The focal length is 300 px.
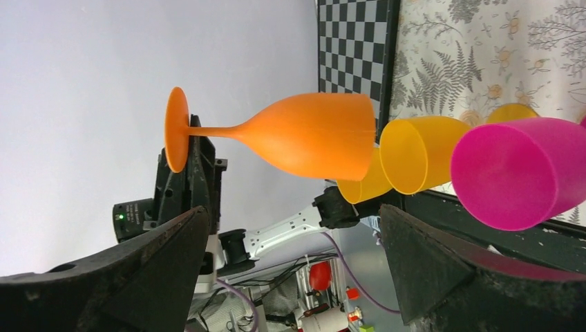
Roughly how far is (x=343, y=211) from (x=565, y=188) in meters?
0.45

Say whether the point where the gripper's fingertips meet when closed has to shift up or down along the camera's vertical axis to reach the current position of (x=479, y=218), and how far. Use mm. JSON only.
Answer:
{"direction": "down", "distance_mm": 22}

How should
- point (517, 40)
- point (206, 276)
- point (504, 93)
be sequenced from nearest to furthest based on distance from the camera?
1. point (206, 276)
2. point (517, 40)
3. point (504, 93)

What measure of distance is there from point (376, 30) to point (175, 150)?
1.511 ft

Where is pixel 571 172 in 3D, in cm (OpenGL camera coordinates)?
(17.7, -0.2, -19.0)

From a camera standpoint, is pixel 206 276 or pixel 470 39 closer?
pixel 206 276

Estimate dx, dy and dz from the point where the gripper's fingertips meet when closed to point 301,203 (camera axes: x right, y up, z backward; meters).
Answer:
(0.020, -0.092, -0.838)

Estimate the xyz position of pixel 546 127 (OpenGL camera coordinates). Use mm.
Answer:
(176, 29, -207)

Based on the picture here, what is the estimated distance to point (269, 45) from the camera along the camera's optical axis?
2.900 feet

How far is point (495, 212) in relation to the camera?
24.1 cm

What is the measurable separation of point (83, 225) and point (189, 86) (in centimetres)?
47.2

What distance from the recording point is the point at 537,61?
0.33 meters

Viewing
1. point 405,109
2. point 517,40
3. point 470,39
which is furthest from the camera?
point 405,109

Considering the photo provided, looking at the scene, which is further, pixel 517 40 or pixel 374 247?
pixel 374 247

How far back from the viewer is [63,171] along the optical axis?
766 mm

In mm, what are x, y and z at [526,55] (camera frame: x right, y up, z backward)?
(266, 131, -340)

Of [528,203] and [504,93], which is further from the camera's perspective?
[504,93]

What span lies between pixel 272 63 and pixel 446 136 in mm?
694

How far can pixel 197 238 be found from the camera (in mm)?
129

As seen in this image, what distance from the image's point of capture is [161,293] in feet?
0.31

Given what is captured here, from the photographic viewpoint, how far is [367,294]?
2.796ft

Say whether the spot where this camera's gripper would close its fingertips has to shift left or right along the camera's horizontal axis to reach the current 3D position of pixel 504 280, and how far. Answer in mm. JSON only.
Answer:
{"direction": "right", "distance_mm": 42}

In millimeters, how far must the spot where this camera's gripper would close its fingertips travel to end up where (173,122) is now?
150

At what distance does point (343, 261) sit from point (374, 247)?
0.23m

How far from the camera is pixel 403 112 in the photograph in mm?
560

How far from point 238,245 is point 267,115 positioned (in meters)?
0.48

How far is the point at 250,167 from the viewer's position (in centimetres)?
91.7
